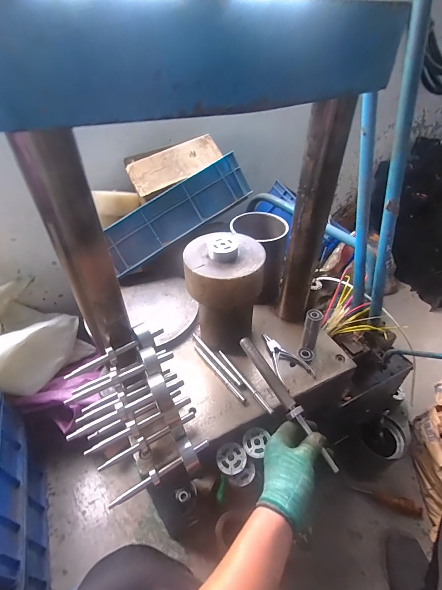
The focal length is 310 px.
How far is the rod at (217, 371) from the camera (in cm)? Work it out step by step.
Edge pixels: (193, 340), (246, 403)
True size parallel to the image plane ≈ 16.4 cm
Apparent size = √((246 − 193)² + (403 − 340)²) = 82 px
Depth = focal length × true size ÷ apparent size = 310 × 16.4 ÷ 82 = 62.0 cm
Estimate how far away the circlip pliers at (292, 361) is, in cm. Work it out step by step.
Edge pixels: (262, 334), (314, 377)
True size parallel to the image plane ≈ 14.1 cm
Apparent size = √((314 − 262)² + (377 − 334)²) = 67 px
Depth = focal length × true size ÷ apparent size = 310 × 14.1 ÷ 67 = 65.2 cm
